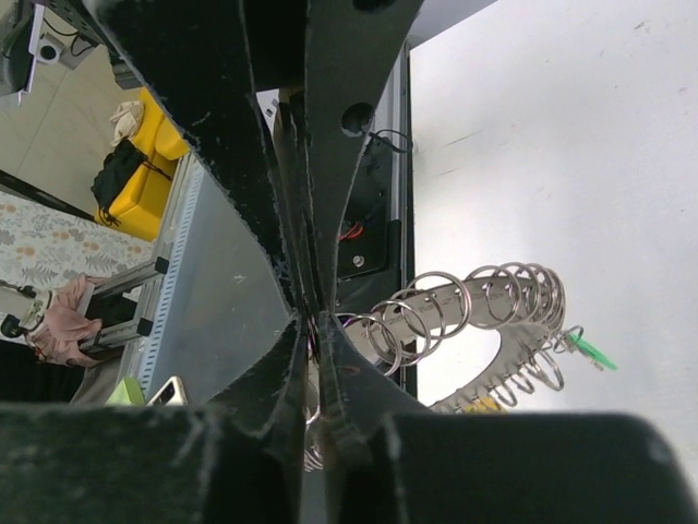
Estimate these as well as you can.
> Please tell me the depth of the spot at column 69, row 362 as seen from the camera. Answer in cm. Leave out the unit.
92.8
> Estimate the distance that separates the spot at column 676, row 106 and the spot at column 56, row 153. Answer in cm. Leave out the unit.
269.5
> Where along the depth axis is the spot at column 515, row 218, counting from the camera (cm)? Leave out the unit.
47.3
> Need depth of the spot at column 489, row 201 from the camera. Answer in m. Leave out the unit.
0.499
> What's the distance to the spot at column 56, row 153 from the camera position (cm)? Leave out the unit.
236.2
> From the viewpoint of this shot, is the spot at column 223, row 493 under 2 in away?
Yes
